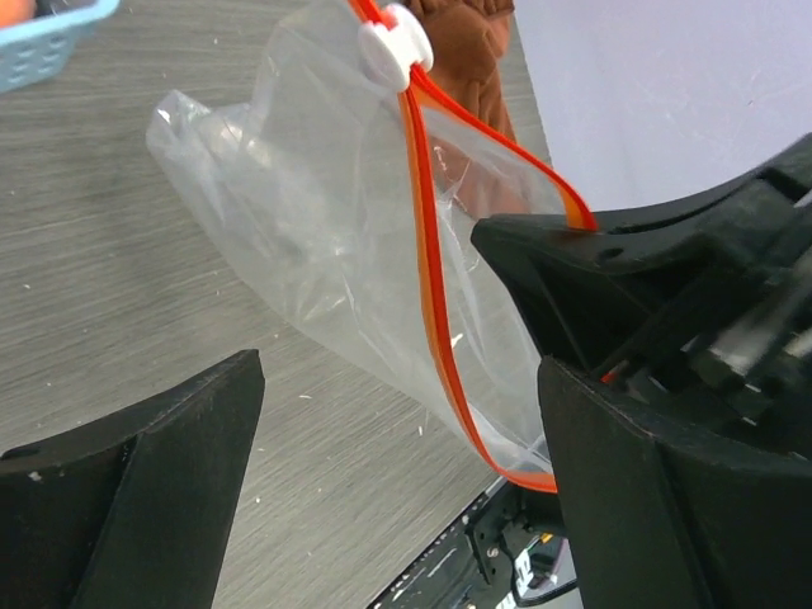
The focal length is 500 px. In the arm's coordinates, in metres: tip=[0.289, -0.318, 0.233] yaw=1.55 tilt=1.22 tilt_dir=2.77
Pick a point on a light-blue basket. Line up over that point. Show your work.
Light-blue basket: at (34, 47)
Spot straight below the gripper: (159, 383)
Error right in the image ~ -0.088 m
Error up in the image ~ 0.145 m
Image right, in the arm's axes = (cos(yaw), sin(yaw)) = (cos(1.55), sin(1.55)) = (0.021, 1.000)
Image up, in the arm's axes = (-sin(yaw), cos(yaw)) = (-1.000, 0.021)
Move = error right * image right + error up * image up = -0.088 * (0.021, 1.000) + 0.145 * (-1.000, 0.021) = (-0.147, -0.085) m
Target = tip + move = (0.289, -0.318) + (-0.147, -0.085) = (0.142, -0.403) m
Length of the move = sqrt((-0.147)**2 + (-0.085)**2) = 0.170 m
Lined up before the move (within 0.02 m)? 0.170 >= 0.02, so no
